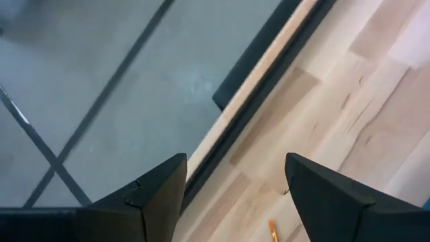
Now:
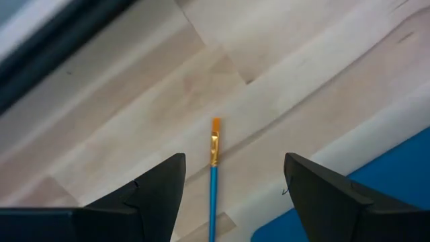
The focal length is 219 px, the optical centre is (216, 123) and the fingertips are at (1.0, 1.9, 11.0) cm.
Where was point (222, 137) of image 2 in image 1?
[278, 232]
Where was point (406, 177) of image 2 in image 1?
out of view
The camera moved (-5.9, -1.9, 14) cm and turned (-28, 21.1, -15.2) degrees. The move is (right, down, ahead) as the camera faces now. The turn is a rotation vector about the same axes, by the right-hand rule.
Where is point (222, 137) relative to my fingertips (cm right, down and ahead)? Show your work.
Match in image 1: (278, 232)
Lens distortion: small
With the camera's turn undone = (278, 232) rotated by (28, -21.1, 15.2) degrees = (179, 117)
Parallax in x = 179 - 222 = -43 px
Pixels from centre = 179 - 216 = -37 px
Depth = (focal length × move right - pixels from centre × move ahead) / parallax = (219 × (-5.9) - (-37) × 14) / (-43) = (-1292.1 - (-518)) / (-43) = -774.1 / (-43) = 18.0 cm
Right of the camera = (x - centre x) × depth / focal length = (222 - 216) × 18.0 / 219 = 0.5 cm
Down from the camera = (y - centre y) × depth / focal length = (137 - 123) × 18.0 / 219 = 1.2 cm
Offset = (right, down, depth) - fingertips = (0.5, 1.2, 18.0) - (1.0, 1.9, 11.0) = (-0.5, -0.7, 7.0) cm
Between the fingers? no
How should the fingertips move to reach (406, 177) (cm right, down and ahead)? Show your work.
Match in image 1: out of view, so can't triangulate
Depth by eye ≈ 20.2 cm
Right of the camera ≈ 17.7 cm
Down from the camera ≈ 5.1 cm
Offset = (right, down, depth) - fingertips = (17.7, 5.1, 20.2) - (1.0, 1.9, 11.0) = (16.7, 3.2, 9.2) cm
Between the fingers? no
